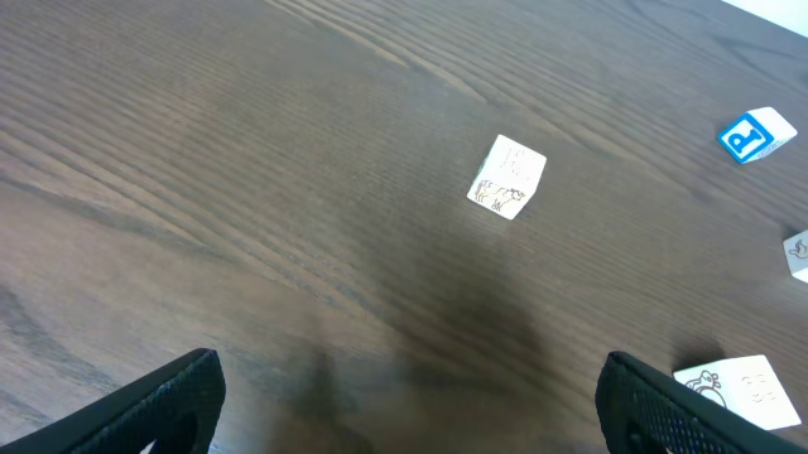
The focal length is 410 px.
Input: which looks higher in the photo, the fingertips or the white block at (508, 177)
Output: The white block at (508, 177) is higher in the photo.
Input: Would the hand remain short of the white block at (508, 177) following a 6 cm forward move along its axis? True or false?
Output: True.
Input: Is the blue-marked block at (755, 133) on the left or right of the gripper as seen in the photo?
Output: Right, that's it.
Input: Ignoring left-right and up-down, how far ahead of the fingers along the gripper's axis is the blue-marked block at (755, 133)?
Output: It's 23.3 cm.
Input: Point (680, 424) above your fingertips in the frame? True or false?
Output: False.
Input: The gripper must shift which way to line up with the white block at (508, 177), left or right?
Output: Right, as far as I can tell.
